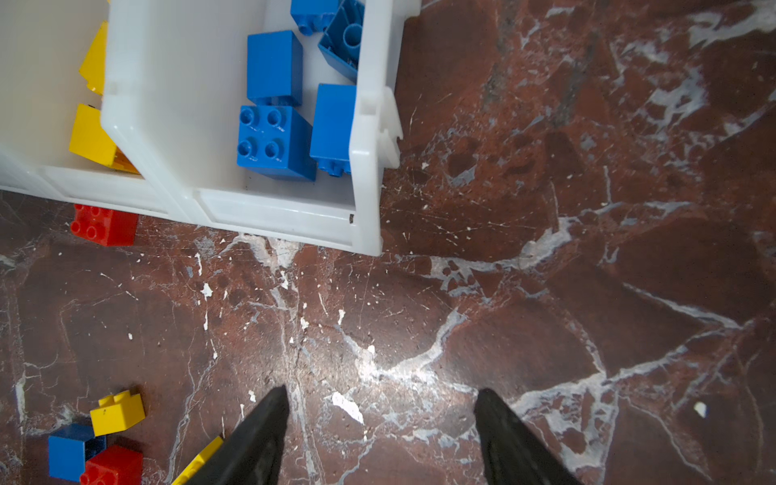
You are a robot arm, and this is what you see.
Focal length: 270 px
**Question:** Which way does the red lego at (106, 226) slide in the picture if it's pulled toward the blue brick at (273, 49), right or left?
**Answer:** Right.

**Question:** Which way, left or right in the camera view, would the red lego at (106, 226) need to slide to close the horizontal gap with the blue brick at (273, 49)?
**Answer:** Right.

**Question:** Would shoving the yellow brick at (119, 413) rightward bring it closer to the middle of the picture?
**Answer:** Yes.

